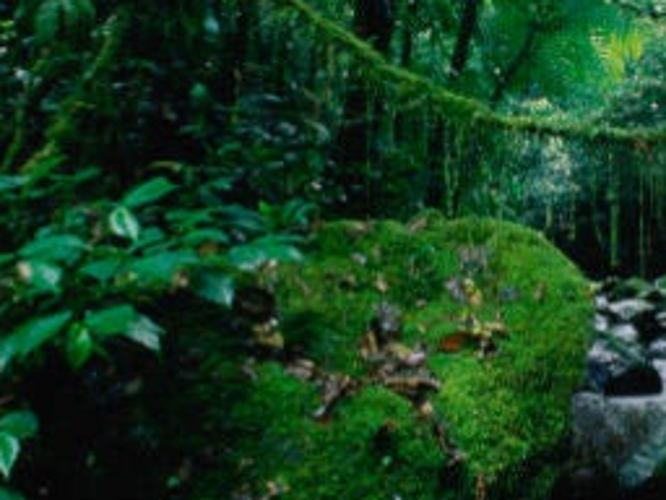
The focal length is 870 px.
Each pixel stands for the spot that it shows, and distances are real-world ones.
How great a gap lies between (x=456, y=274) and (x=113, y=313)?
5.45 ft

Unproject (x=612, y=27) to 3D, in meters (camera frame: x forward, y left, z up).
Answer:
(6.72, -2.20, 1.77)

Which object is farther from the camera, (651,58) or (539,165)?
(651,58)

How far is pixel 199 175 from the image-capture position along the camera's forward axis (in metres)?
4.40

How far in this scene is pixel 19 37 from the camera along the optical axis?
14.6 ft

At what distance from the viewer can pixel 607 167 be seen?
4.12m

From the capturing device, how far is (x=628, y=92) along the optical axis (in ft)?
43.2

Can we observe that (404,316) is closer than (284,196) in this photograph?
Yes

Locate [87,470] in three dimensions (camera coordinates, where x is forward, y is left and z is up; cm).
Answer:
(324, 83, -77)

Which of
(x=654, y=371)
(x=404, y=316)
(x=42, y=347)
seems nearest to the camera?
(x=42, y=347)

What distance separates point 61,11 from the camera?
3.85 metres

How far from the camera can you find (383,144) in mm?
4831

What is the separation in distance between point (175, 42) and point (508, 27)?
10.8ft

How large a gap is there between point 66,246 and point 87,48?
5.42 ft

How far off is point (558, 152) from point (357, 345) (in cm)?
150

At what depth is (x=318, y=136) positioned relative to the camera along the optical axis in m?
4.48

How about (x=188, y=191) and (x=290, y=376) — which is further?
(x=188, y=191)

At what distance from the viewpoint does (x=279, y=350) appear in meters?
3.47

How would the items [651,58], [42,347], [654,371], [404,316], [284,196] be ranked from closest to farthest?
[42,347], [404,316], [284,196], [654,371], [651,58]

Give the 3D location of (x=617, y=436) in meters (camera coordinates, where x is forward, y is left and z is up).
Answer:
(4.62, -1.57, -1.04)

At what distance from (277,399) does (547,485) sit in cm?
105

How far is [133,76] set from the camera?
4.38m

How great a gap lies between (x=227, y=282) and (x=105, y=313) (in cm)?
41
